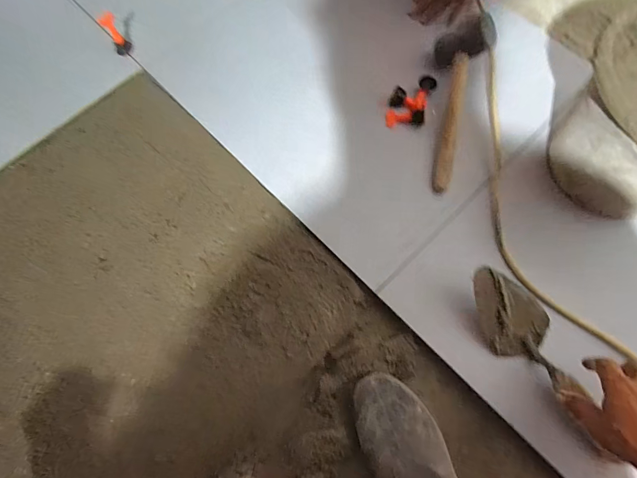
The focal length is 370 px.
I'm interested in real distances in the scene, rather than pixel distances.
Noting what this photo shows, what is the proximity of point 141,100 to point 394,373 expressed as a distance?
64.5 centimetres

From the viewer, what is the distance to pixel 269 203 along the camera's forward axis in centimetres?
61.9

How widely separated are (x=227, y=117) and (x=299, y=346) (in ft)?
1.387

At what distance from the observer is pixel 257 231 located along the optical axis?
1.988 feet

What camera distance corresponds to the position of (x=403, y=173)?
0.643 meters

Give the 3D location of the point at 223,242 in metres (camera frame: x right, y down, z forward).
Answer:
(-0.156, 0.007, 0.599)

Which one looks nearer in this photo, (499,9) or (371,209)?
(371,209)

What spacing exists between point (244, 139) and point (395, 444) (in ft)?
1.744

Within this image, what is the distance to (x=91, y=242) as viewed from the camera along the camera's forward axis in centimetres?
59.8

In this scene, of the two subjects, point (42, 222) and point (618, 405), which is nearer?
point (618, 405)

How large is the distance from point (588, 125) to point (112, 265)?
74.0cm

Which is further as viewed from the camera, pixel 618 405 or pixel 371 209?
pixel 371 209

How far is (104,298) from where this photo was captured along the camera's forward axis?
0.566 metres

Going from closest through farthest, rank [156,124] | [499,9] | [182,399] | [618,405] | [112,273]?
[618,405] → [182,399] → [112,273] → [156,124] → [499,9]

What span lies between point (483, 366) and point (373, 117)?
44.9 cm

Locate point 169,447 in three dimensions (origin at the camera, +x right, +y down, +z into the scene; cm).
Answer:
(-21.6, 30.0, 51.1)

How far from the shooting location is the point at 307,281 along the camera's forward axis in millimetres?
575

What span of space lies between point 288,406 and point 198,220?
0.327 m

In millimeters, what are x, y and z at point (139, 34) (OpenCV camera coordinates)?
(-358, -405, 741)

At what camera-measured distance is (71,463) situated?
1.633 ft

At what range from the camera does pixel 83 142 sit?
2.154ft

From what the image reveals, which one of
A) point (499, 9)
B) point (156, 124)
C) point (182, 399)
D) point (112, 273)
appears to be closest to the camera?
point (182, 399)

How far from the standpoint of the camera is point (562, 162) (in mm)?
594
